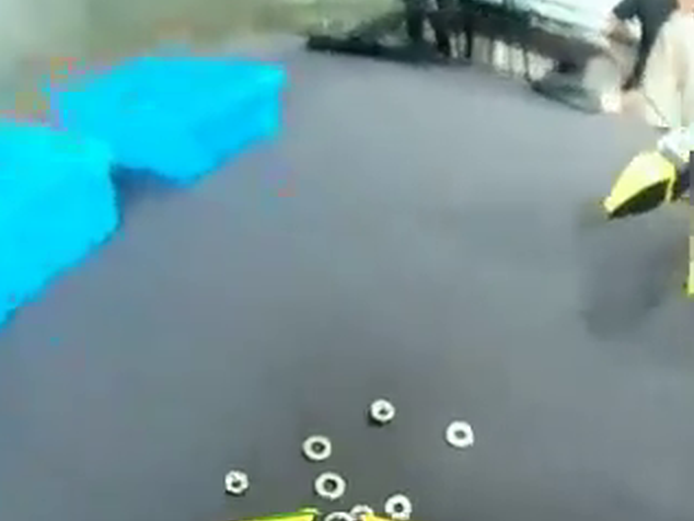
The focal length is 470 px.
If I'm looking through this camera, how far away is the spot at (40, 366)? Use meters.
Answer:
0.18 m
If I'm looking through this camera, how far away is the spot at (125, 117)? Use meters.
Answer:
0.30 m
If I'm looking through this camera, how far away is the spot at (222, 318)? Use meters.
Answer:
0.21 m
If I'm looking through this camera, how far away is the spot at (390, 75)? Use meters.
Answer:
0.56 m
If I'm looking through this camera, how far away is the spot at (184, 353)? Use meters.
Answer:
0.19 m
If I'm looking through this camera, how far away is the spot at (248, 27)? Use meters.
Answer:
0.70 m
